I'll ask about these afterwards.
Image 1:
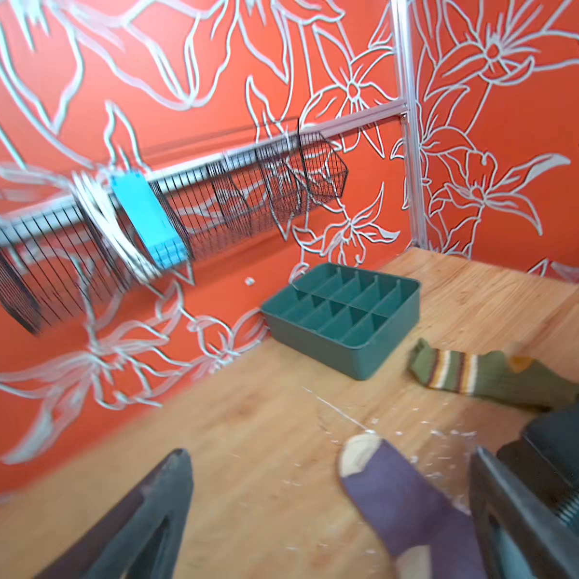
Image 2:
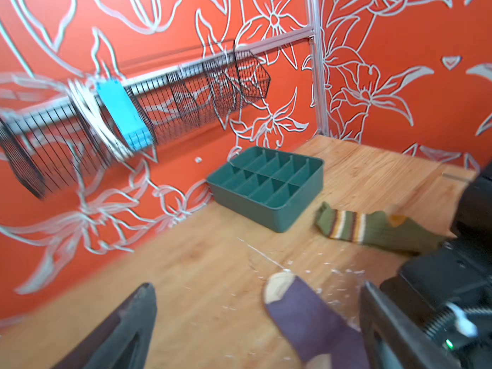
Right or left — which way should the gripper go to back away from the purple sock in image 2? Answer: Left
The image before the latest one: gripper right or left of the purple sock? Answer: Left
